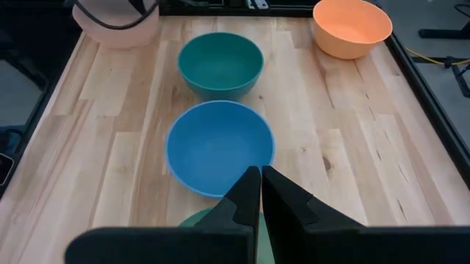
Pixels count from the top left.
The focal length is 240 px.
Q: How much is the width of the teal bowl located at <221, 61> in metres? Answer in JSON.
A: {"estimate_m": 0.147}
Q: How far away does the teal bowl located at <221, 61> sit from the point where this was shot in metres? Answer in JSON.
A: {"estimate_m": 0.480}
